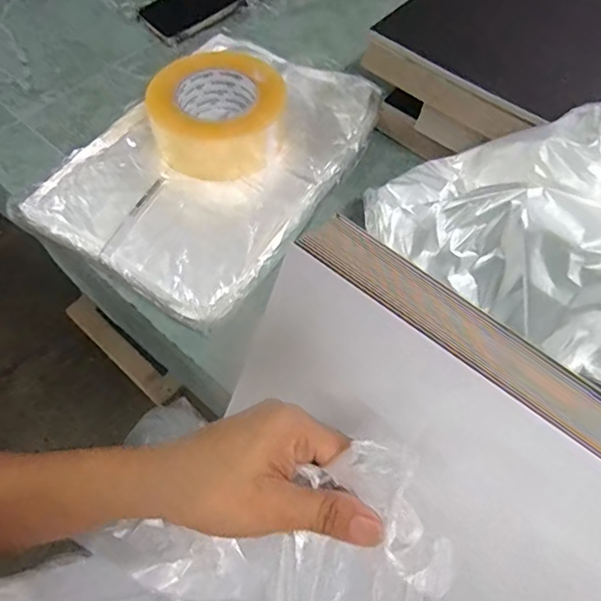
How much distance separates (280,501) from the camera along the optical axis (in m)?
0.253

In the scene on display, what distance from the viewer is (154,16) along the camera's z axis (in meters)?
0.657

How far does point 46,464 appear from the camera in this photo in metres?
0.277

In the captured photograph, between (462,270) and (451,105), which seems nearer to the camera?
(462,270)

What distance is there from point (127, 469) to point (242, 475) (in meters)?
0.059

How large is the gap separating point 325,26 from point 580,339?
49.8cm

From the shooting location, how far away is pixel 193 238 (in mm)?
466

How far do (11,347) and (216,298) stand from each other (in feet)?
3.831

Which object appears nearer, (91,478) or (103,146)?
(91,478)

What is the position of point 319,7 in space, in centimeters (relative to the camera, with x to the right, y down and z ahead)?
(2.5, -38.1, 66.9)

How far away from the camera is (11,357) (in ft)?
4.509

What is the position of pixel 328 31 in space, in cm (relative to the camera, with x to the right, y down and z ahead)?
(3.6, -34.2, 65.7)

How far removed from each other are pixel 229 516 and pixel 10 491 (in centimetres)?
11.8

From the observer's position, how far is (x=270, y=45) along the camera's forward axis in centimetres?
65.4

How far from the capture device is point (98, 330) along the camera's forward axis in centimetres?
115.0

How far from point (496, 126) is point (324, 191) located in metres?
0.165

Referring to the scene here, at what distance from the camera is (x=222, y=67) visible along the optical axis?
52.2cm

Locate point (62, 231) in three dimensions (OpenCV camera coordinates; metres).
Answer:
(-0.214, -0.062, 0.463)

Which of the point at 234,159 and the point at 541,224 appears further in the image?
the point at 234,159

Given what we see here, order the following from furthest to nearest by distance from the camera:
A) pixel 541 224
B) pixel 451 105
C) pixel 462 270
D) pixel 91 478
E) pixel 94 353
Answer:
1. pixel 94 353
2. pixel 451 105
3. pixel 462 270
4. pixel 541 224
5. pixel 91 478

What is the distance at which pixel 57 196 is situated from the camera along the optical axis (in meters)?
0.486

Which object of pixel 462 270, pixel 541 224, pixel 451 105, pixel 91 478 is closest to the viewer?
pixel 91 478

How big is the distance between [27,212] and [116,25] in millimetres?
316
